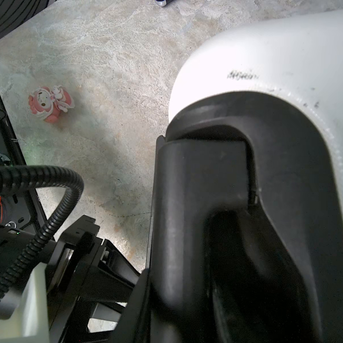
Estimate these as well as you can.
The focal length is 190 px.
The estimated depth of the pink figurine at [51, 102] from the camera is 31 cm.
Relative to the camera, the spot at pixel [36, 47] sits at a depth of 37 cm.
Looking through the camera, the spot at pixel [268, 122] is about 7 cm away.
